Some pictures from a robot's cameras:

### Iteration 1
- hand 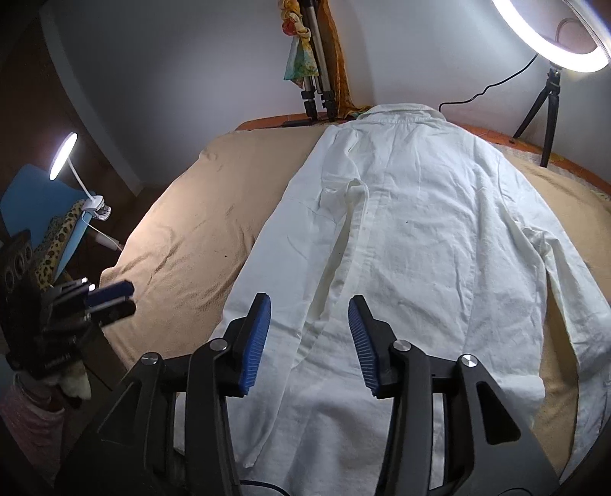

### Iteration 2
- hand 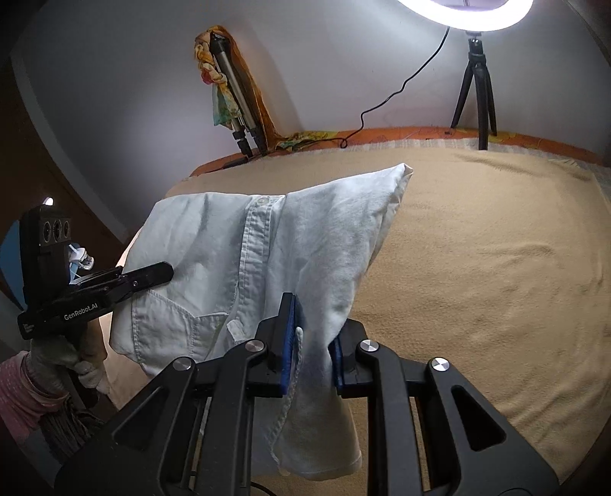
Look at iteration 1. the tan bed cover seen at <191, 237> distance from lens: 34.2 centimeters
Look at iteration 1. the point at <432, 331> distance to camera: 17.2 centimeters
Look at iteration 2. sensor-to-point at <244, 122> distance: 47.0 centimeters
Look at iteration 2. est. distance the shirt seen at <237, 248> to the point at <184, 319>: 7.5 centimeters
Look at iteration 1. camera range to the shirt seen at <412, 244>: 23.4 centimeters
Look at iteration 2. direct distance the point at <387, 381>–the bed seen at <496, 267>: 20.6 centimeters
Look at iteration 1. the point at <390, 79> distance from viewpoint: 38.4 centimeters
